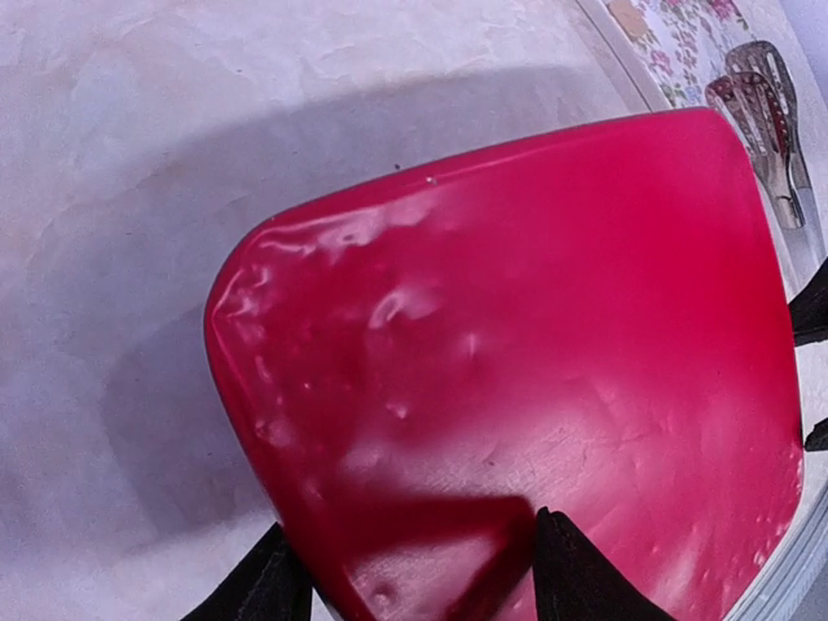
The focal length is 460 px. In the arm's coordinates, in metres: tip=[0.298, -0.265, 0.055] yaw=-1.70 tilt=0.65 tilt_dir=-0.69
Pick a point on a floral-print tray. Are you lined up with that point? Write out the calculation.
Floral-print tray: pixel (679, 39)
Spot straight below the gripper: (420, 537)
Gap right in the picture ≈ 0.202 m
Gap up in the picture ≈ 0.233 m
Picture right, in the arm's axes = (cos(yaw), sin(yaw)) = (cos(-1.70), sin(-1.70)) = (-0.129, -0.992)
Picture up, in the arm's axes = (-sin(yaw), cos(yaw)) = (0.992, -0.129)
Move = gap right × picture right + gap up × picture up = 0.202 × (-0.129, -0.992) + 0.233 × (0.992, -0.129) = (0.205, -0.230) m
Target = tip + move = (0.298, -0.265) + (0.205, -0.230) = (0.503, -0.495) m
Length of the move = √(0.205² + (-0.230)²) = 0.308 m
Lined up (within 0.02 m)? 0.308 ≥ 0.02, so no
